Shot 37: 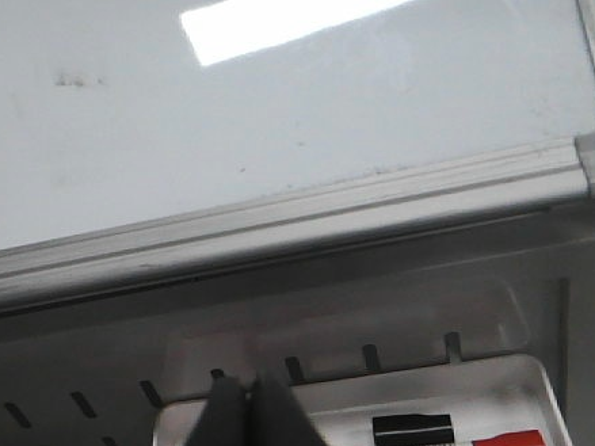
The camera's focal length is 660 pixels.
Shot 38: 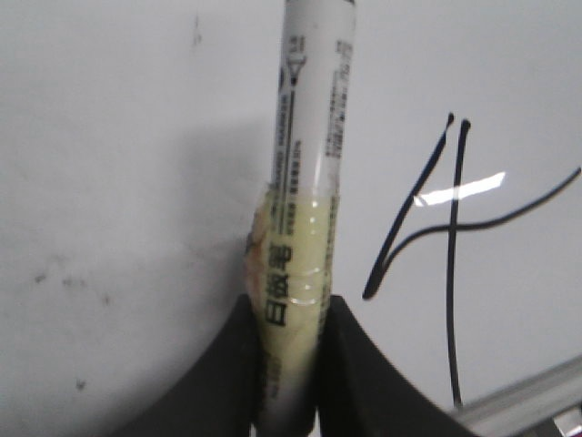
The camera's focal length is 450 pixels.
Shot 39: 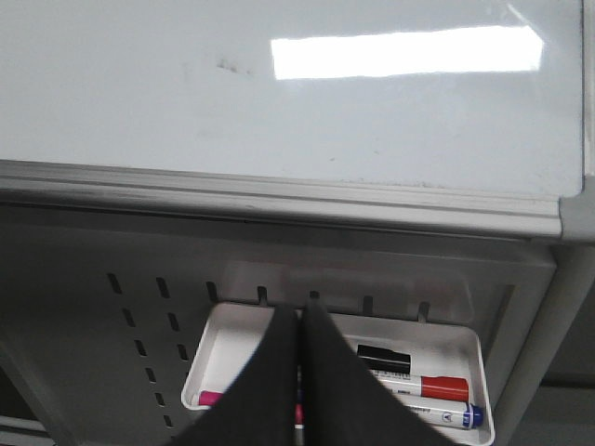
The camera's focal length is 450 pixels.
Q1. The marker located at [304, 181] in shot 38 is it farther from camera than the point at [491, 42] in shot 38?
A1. No

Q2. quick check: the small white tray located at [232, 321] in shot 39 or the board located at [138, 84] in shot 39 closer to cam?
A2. The board

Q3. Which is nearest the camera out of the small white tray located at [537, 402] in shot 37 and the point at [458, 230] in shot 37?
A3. The point at [458, 230] in shot 37

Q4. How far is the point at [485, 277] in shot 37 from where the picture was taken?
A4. Approx. 0.302 m

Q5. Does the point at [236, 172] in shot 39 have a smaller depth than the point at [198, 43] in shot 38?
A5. No

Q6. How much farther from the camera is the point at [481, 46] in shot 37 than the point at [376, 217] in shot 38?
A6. 0.057 m

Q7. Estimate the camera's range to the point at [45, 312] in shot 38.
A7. Approx. 0.133 m

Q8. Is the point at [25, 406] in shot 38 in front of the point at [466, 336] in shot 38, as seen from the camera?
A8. Yes

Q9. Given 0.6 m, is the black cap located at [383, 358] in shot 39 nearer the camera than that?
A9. Yes

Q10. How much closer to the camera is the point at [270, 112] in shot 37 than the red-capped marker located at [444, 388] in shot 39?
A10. 0.081 m

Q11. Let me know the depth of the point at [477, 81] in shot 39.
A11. Approx. 0.229 m

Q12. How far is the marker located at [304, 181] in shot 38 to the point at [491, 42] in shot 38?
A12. Approx. 0.142 m

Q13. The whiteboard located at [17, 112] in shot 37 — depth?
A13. Approx. 0.249 m

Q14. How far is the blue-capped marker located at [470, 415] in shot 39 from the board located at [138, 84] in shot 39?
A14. Approx. 0.291 m

